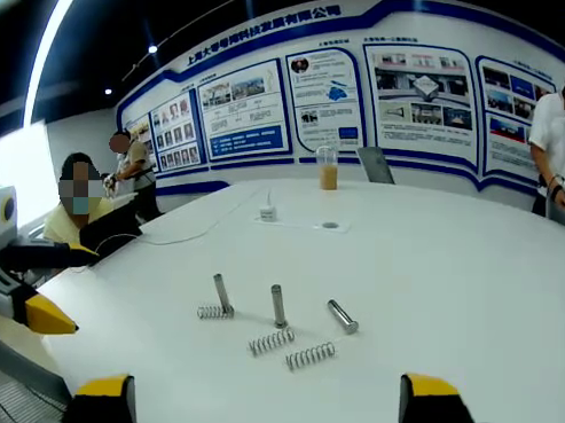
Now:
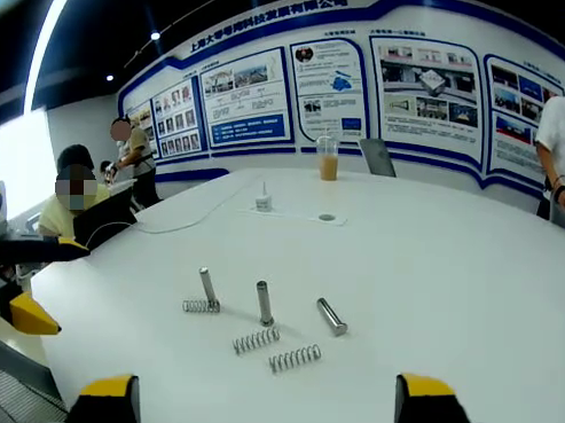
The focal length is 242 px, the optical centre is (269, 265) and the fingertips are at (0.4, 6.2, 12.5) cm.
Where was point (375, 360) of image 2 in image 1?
[385, 355]
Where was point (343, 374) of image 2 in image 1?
[356, 369]
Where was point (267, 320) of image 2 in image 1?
[281, 322]
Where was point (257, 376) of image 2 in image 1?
[270, 377]
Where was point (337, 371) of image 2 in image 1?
[349, 369]
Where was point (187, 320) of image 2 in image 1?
[202, 325]
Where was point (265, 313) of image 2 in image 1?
[279, 316]
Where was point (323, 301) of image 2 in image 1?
[333, 303]
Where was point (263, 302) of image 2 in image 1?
[276, 305]
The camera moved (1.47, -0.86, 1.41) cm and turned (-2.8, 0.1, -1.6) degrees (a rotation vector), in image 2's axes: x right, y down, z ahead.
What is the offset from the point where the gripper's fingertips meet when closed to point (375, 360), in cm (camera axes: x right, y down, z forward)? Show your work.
In image 1: (385, 355)
Lens distortion: large, but it mostly cancels out here
Corrected for the turn = (385, 355) rotated by (2.8, -0.1, 1.6) degrees = (380, 345)
Parallax in y = 345 − 360 = -15 px
Pixels from centre = 345 − 265 = 80 px
Depth = (focal length × move down − pixels from centre × move ahead) / parallax = (242 × (-0.86) − 80 × 1.41) / (-15) = (-208.12 − 112.8) / (-15) = -320.92 / (-15) = 21.4 cm
Right of the camera ≈ 10.7 cm
Down from the camera ≈ 9.6 cm
Offset = (right, down, depth) − fingertips = (10.7, 9.6, 21.4) − (0.4, 6.2, 12.5) = (10.3, 3.4, 8.9) cm
Between the fingers? no
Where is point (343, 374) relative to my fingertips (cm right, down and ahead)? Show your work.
In image 1: (356, 369)
Lens distortion: large, but it mostly cancels out here
Corrected for the turn = (356, 369) rotated by (2.8, -0.1, 1.6) degrees = (351, 358)
Parallax in y = 358 − 374 = -16 px
Pixels from centre = 358 − 265 = 93 px
Depth = (focal length × move down − pixels from centre × move ahead) / parallax = (242 × (-0.86) − 93 × 1.41) / (-16) = (-208.12 − 131.13) / (-16) = -339.25 / (-16) = 21.2 cm
Right of the camera ≈ 7.3 cm
Down from the camera ≈ 10.7 cm
Offset = (right, down, depth) − fingertips = (7.3, 10.7, 21.2) − (0.4, 6.2, 12.5) = (6.9, 4.5, 8.7) cm
Between the fingers? no
